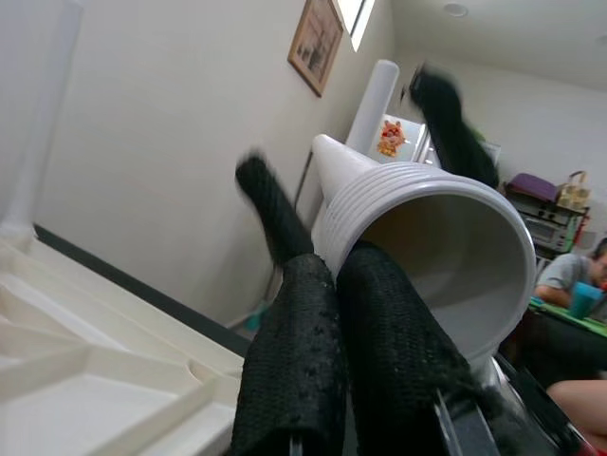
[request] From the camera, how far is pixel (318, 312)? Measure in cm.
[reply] 6
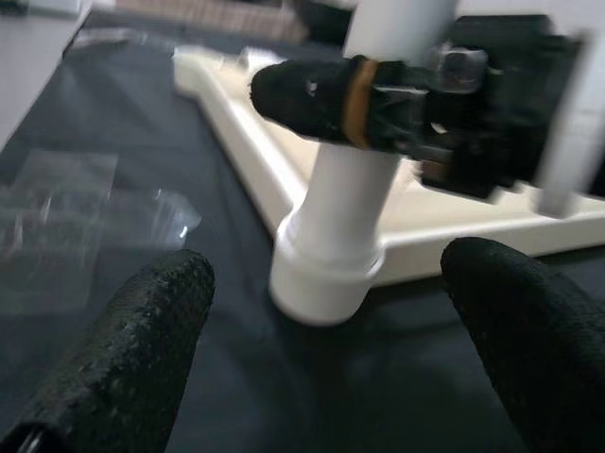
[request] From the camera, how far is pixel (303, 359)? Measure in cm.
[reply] 19
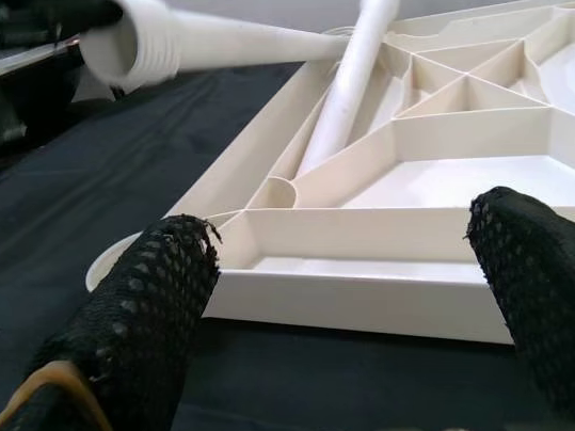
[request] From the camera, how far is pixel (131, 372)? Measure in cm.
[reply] 6
